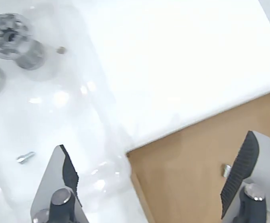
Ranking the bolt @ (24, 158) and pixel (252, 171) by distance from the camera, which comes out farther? the bolt @ (24, 158)
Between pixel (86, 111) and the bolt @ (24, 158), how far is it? 10.6 centimetres
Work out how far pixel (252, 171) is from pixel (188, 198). 23.2 centimetres
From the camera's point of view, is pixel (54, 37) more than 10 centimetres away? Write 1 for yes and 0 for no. 1
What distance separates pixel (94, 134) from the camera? 29.0 centimetres
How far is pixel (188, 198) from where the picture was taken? 27.7 centimetres
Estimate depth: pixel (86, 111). 29.5 centimetres
